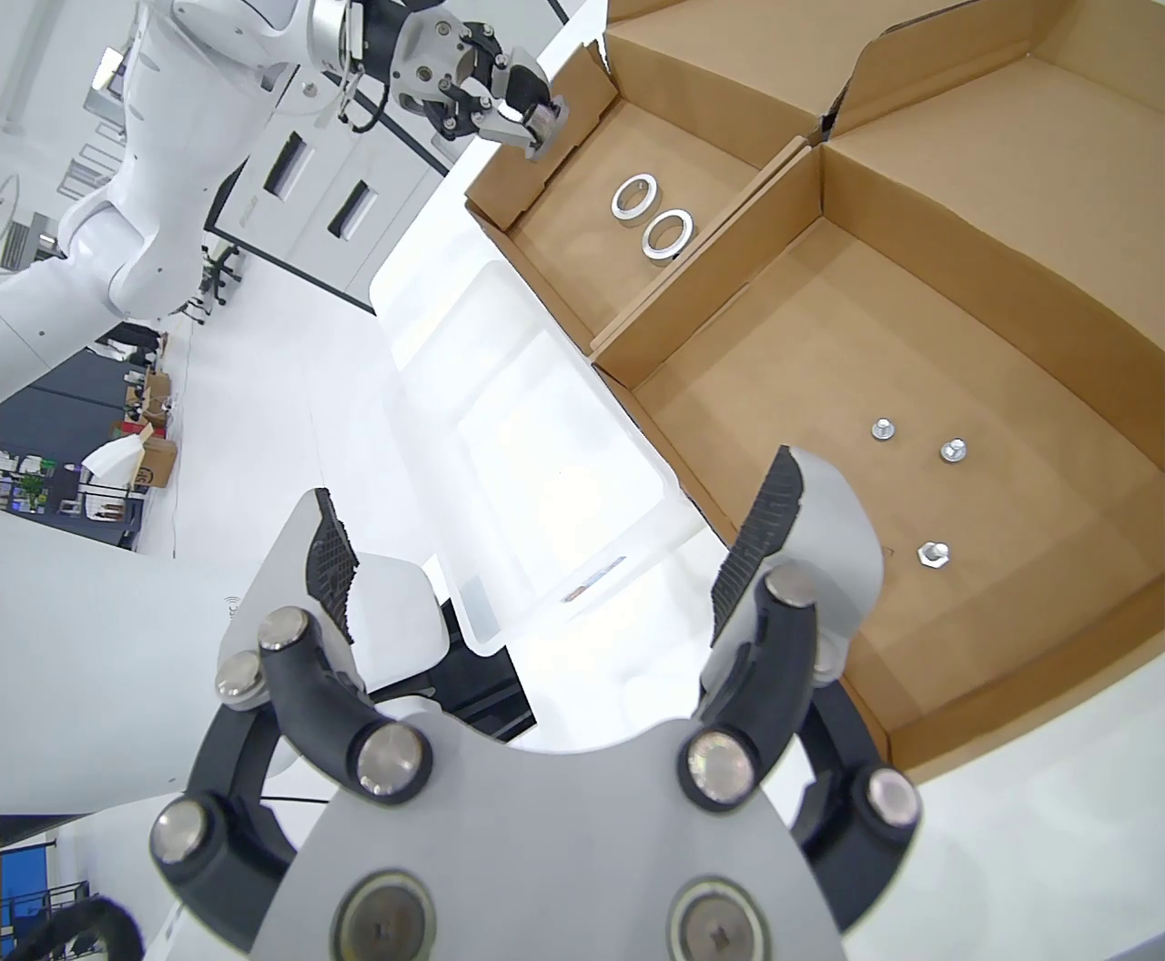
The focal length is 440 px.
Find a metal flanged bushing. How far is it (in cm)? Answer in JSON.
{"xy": [665, 218], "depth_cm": 40.4}
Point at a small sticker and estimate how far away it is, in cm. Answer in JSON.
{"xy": [616, 561], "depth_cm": 33.1}
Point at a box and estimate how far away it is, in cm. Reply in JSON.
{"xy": [159, 455], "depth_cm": 360.4}
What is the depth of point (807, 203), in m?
0.318
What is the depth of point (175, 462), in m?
3.841
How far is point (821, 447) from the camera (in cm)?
29.7
